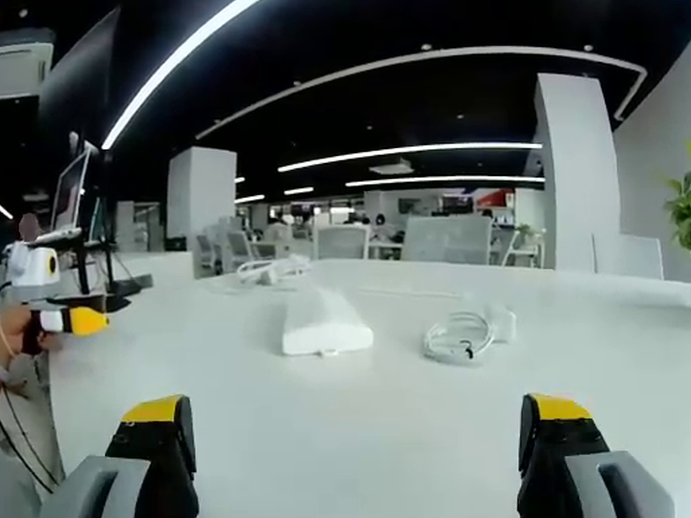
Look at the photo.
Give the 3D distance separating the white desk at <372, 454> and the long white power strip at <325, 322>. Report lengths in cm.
15.3 centimetres
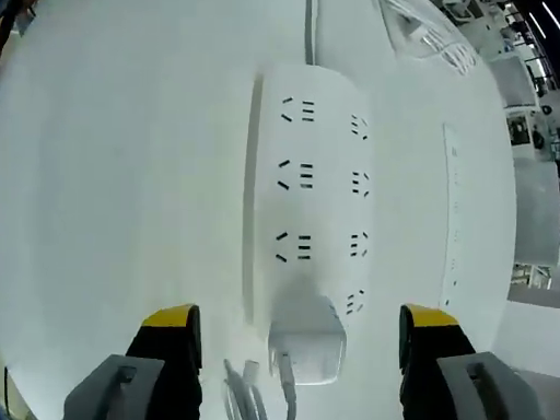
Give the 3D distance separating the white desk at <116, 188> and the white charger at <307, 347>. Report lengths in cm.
14.6 centimetres
